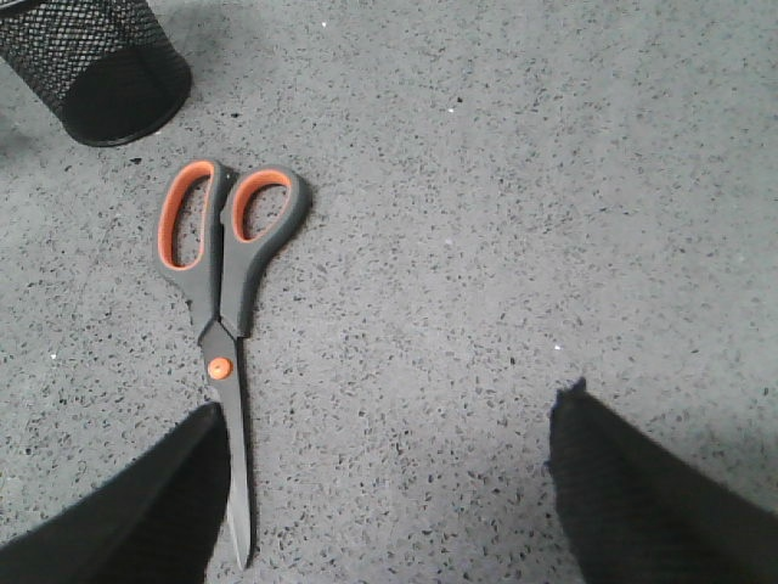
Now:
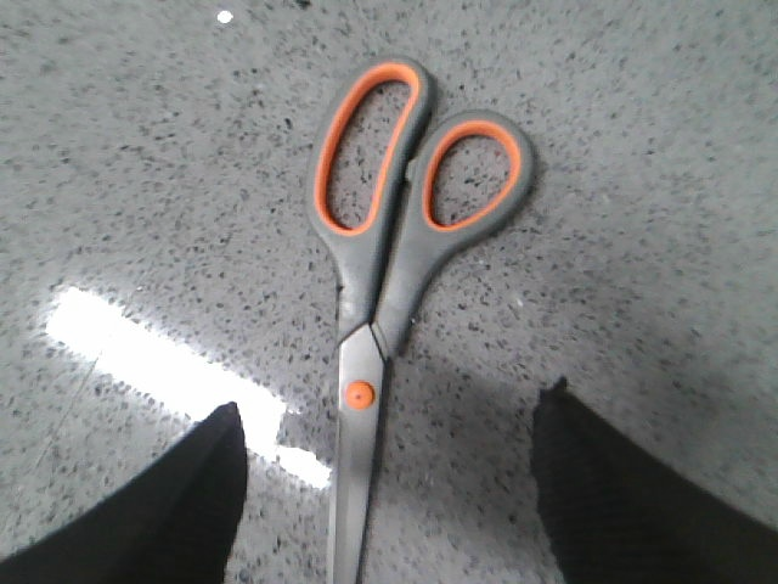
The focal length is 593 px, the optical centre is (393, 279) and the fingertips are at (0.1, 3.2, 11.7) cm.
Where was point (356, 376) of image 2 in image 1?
[216, 357]
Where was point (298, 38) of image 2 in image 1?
[137, 180]
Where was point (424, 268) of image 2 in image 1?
[245, 267]
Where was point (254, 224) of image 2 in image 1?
[127, 295]
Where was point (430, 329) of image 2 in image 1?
[267, 311]
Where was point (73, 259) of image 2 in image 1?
[2, 367]
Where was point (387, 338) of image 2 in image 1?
[232, 324]
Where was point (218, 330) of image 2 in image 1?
[112, 373]
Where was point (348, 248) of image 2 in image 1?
[189, 276]
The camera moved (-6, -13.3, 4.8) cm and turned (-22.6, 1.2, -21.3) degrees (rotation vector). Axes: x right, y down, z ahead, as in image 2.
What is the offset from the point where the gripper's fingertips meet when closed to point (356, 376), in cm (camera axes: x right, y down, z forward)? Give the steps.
Same point in image 1: (216, 357)
Lens distortion: small
Corrected for the turn = (216, 357) rotated by (22.6, -1.2, 21.3) degrees = (221, 46)
Parallax in y = 46 - 376 = -330 px
Pixels from centre = 46 - 279 = -233 px
Depth = (focal length * move down - pixels from centre * move ahead) / parallax = (593 * (-13.3) - (-233) * 4.8) / (-330) = (-7886.9 - (-1118.4)) / (-330) = -6768.5 / (-330) = 20.5 cm
Right of the camera = (x - centre x) * depth / focal length = (356 - 393) * 20.5 / 593 = -1.3 cm
Down from the camera = (y - centre y) * depth / focal length = (376 - 279) * 20.5 / 593 = 3.4 cm
Offset = (right, down, depth) - fingertips = (-1.3, 3.4, 20.5) - (0.1, 3.2, 11.7) = (-1.4, 0.2, 8.8) cm
Is that point where the fingertips would close? no
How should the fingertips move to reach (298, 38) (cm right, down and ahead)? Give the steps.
Same point in image 1: (137, 180)
Lens distortion: small
Corrected for the turn = (137, 180) rotated by (22.6, -1.2, 21.3) degrees = (183, -206)
Parallax in y = -206 - 38 = -244 px
Pixels from centre = -206 - 279 = -485 px
Depth = (focal length * move down - pixels from centre * move ahead) / parallax = (593 * (-13.3) - (-485) * 4.8) / (-244) = (-7886.9 - (-2328)) / (-244) = -5558.9 / (-244) = 22.8 cm
Right of the camera = (x - centre x) * depth / focal length = (298 - 393) * 22.8 / 593 = -3.7 cm
Down from the camera = (y - centre y) * depth / focal length = (38 - 279) * 22.8 / 593 = -9.3 cm
Offset = (right, down, depth) - fingertips = (-3.7, -9.3, 22.8) - (0.1, 3.2, 11.7) = (-3.8, -12.5, 11.1) cm
Is that point where the fingertips would close? no
